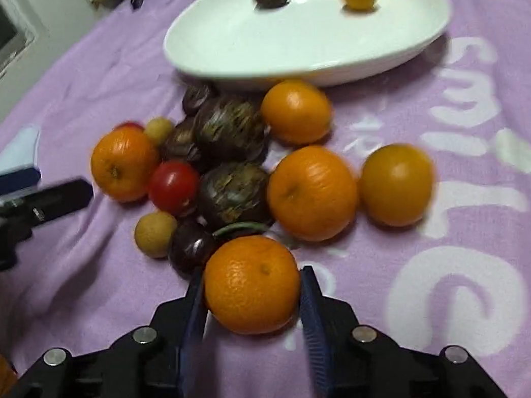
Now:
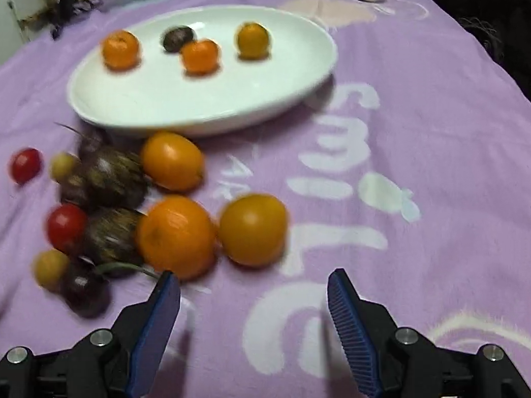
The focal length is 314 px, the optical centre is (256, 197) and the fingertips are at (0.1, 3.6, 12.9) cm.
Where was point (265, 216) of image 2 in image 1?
[413, 168]
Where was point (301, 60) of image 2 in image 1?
[414, 10]
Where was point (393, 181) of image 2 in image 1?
[526, 139]
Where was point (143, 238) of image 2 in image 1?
[274, 194]
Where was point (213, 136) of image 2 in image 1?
[334, 86]
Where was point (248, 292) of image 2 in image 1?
[392, 256]
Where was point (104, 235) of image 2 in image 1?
[224, 192]
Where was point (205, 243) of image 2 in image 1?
[347, 198]
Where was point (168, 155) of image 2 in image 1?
[294, 104]
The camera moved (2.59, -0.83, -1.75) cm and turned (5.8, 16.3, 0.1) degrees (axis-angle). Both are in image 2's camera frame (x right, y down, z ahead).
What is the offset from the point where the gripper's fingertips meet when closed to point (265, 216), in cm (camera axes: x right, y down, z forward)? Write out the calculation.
Match in image 1: (413, 168)
Lens distortion: too large to triangulate
Estimated depth: about 14.6 cm
Right of the camera = (x - centre x) * depth / focal length = (265 - 256) * 14.6 / 314 = 0.4 cm
Down from the camera = (y - centre y) * depth / focal length = (216 - 197) * 14.6 / 314 = 0.9 cm
Offset = (right, down, depth) - fingertips = (0.4, 0.9, 14.6) - (0.1, 3.6, 12.9) = (0.3, -2.7, 1.7) cm
Between the fingers? no
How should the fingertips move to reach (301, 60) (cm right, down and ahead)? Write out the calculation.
Match in image 1: (414, 10)
Lens distortion: too large to triangulate
Estimated depth: about 27.9 cm
Right of the camera: about 4.3 cm
Down from the camera: about -13.2 cm
Offset = (right, down, depth) - fingertips = (4.3, -13.2, 27.9) - (0.1, 3.6, 12.9) = (4.2, -16.8, 15.0) cm
Between the fingers? no
